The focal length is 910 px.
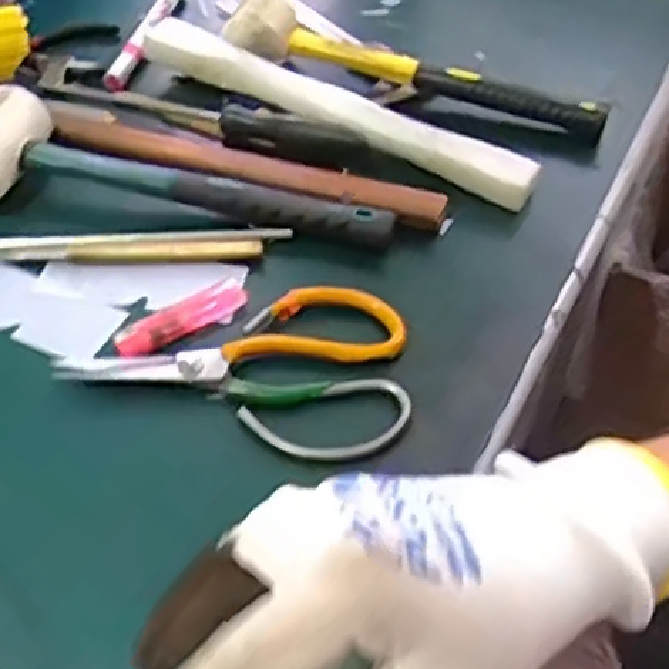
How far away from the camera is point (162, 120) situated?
641 millimetres

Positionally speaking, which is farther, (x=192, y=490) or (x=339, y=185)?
(x=339, y=185)

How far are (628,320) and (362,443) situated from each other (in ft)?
1.983

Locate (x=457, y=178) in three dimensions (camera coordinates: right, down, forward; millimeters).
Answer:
(82, -104, 599)

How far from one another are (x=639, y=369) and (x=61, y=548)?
0.730 meters

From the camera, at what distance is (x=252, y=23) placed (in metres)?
0.669

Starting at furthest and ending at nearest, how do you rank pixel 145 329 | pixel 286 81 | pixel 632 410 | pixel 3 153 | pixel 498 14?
1. pixel 632 410
2. pixel 498 14
3. pixel 286 81
4. pixel 3 153
5. pixel 145 329

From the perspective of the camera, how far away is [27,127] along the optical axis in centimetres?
57.9

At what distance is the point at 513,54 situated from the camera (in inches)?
31.68

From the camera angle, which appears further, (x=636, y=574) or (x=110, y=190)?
(x=110, y=190)

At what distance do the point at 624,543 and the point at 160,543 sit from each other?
251 mm

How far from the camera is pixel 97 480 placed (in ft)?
1.500

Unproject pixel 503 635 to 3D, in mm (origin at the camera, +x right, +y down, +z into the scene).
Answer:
(46, 82, 248)

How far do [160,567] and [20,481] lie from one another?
0.272 feet

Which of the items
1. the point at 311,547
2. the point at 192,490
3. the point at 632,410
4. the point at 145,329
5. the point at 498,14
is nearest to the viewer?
the point at 311,547

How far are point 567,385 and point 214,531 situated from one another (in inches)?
26.76

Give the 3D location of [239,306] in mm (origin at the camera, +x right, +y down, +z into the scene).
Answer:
(-55, -16, 526)

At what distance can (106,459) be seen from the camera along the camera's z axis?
463 mm

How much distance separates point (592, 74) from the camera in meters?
0.768

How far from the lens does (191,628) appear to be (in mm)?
256

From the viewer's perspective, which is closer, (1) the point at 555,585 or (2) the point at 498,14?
(1) the point at 555,585

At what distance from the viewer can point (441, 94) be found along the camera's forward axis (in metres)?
0.660

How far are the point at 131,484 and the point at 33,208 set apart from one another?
22.1 centimetres
